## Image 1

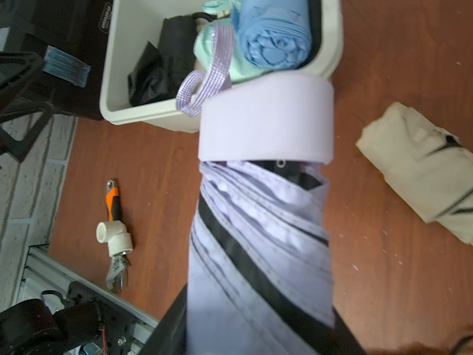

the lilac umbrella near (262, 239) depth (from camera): 3 inches
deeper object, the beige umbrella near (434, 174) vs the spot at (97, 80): the spot at (97, 80)
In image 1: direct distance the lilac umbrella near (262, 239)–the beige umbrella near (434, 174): 9 inches
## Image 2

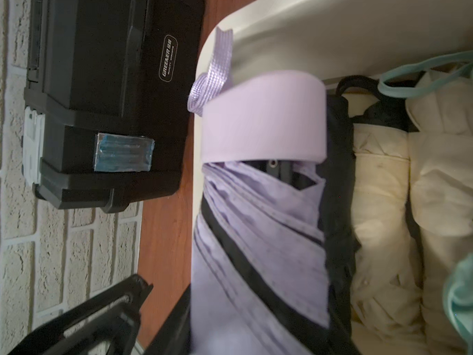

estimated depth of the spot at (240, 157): 3 inches
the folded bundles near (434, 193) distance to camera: 5 inches
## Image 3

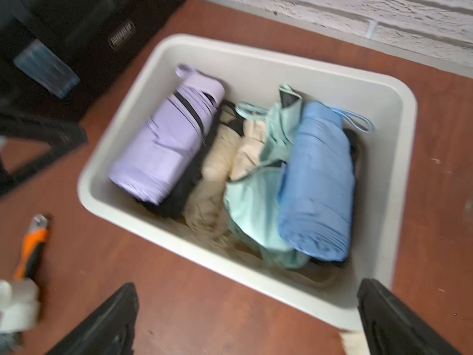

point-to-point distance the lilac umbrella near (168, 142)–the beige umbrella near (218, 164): 3 inches
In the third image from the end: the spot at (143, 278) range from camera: 17 inches
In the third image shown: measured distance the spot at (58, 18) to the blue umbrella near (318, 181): 17 inches
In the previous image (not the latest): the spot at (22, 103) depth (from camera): 16 inches
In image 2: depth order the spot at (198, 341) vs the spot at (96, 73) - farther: the spot at (96, 73)
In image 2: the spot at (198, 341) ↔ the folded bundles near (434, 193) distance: 6 inches
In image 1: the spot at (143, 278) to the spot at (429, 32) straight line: 21 inches
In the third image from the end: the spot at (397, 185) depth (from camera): 9 inches
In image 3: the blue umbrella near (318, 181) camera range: 8 inches
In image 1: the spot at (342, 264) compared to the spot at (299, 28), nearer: the spot at (299, 28)
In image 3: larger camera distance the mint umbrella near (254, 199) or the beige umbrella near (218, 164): the beige umbrella
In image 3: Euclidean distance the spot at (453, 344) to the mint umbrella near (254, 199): 11 inches
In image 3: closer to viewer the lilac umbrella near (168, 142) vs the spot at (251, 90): the lilac umbrella near (168, 142)
